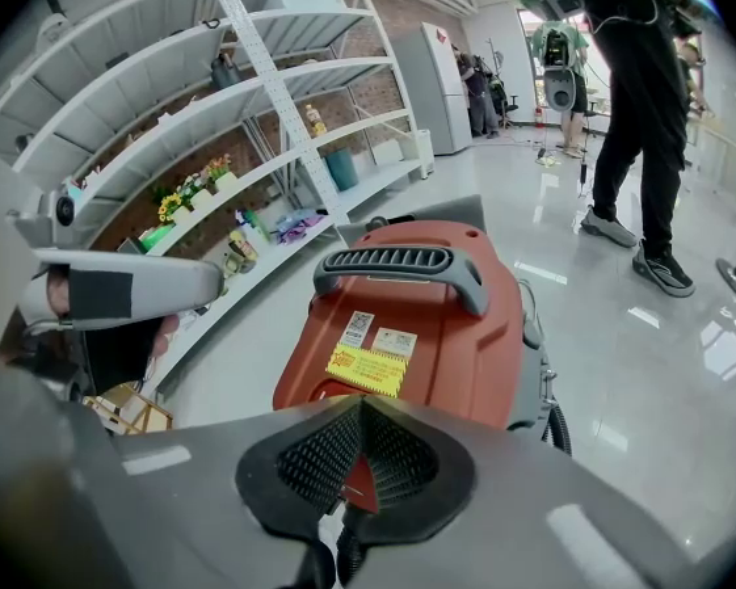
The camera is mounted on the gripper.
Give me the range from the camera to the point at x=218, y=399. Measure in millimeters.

approx. 687 mm

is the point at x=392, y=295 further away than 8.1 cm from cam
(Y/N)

Y

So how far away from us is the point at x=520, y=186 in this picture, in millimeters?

approx. 1038 mm

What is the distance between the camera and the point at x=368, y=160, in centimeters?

approx. 177.3 cm

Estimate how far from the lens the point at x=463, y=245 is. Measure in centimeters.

approx. 16.7 cm

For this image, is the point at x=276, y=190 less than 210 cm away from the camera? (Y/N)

Y

